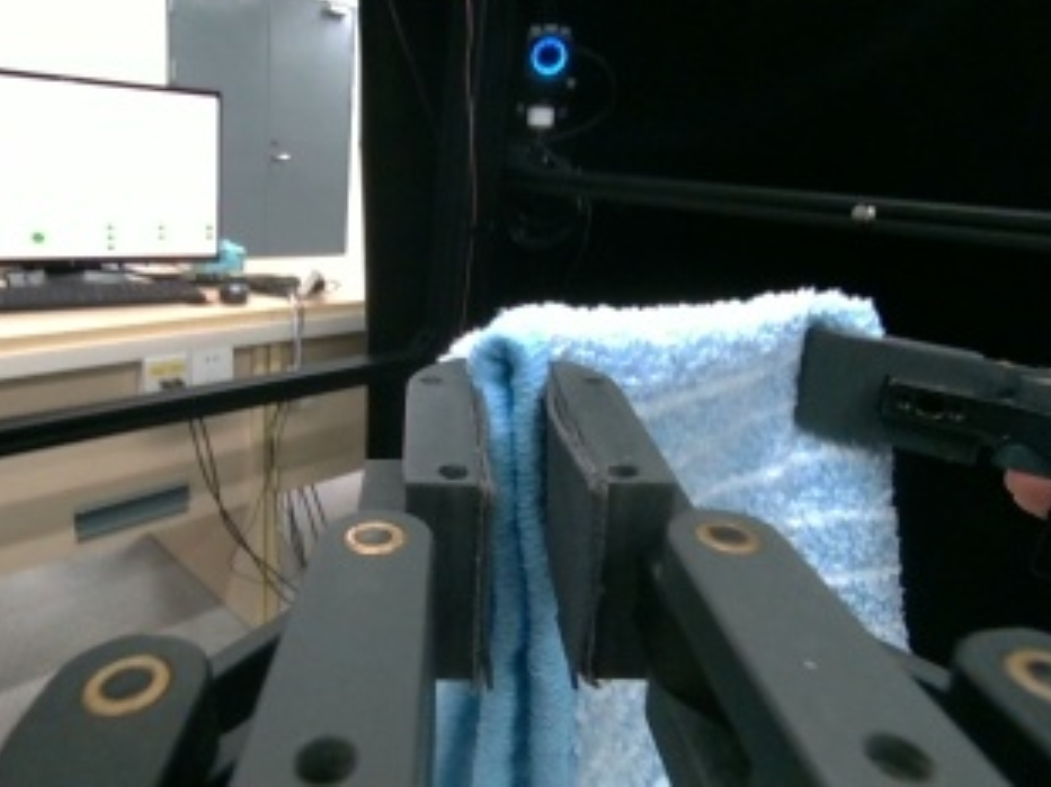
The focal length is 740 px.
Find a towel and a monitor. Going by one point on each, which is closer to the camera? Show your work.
Towel: at (701, 359), depth: about 14.8 cm
Monitor: at (49, 170), depth: about 138.6 cm
Comparison: 14.8 < 138.6
Closer: towel
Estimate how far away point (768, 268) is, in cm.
102.9
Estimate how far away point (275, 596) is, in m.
1.605
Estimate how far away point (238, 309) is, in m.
1.422
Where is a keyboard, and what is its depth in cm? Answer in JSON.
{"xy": [59, 295], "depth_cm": 134.6}
